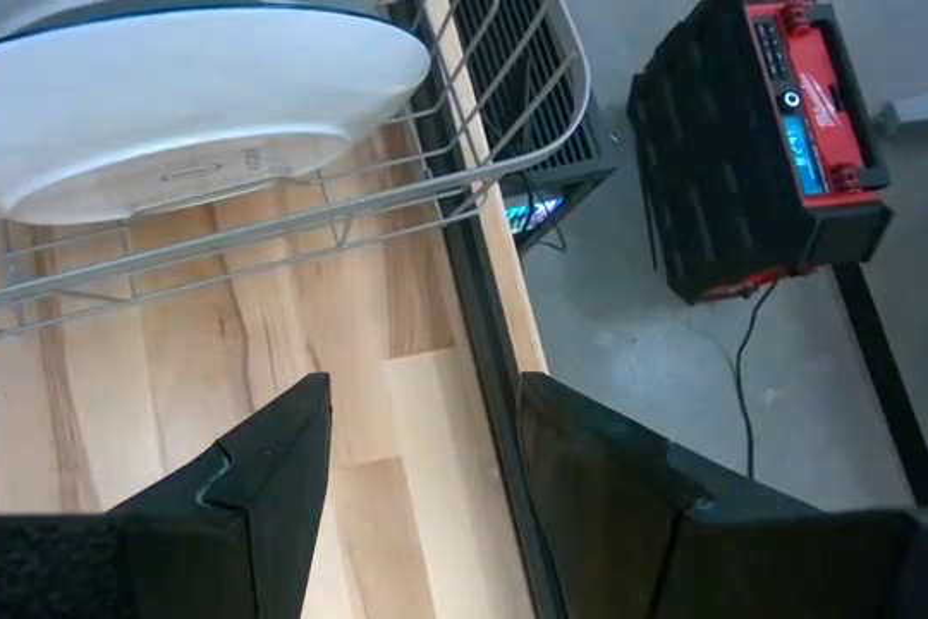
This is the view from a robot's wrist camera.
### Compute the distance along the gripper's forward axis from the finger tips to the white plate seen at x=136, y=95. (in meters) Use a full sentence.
The approach depth from the fingertips to the white plate seen at x=136, y=95 is about 0.068 meters.

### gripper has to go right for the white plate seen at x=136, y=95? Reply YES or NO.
NO

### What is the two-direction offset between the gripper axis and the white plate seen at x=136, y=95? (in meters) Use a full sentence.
To center the white plate seen at x=136, y=95 on the tool axis, the gripper moves 0.080 meters left and 0.056 meters up.

